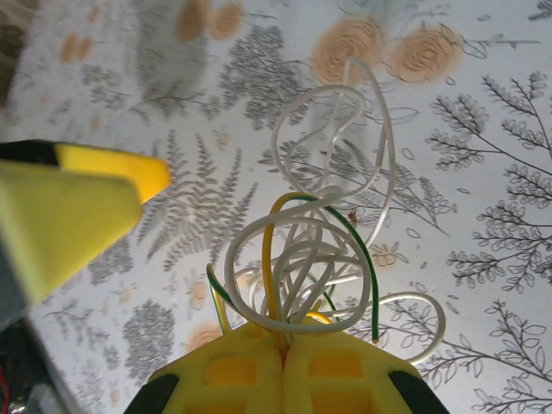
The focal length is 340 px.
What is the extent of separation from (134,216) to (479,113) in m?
0.143

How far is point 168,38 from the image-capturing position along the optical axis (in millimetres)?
277

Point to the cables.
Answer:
(310, 250)

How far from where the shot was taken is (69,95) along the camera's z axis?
36.5 centimetres

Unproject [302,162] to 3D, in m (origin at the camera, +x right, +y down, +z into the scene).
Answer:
(0.013, -0.025, 0.187)

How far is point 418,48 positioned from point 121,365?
0.922 feet

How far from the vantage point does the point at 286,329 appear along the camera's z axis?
0.251 feet

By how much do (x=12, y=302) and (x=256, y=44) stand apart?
7.72 inches

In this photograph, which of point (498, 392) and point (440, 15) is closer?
point (498, 392)

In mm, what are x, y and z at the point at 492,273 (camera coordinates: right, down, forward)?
(84, 26, 131)

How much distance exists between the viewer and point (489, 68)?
0.143m

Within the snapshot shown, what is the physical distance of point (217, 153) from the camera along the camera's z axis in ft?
0.738

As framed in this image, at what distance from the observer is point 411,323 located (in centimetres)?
14.4

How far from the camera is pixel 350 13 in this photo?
0.606 feet

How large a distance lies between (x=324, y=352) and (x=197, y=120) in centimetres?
20.5

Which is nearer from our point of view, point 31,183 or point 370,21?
point 31,183

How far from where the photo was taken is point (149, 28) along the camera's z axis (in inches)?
11.64

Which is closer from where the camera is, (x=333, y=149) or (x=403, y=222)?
(x=403, y=222)
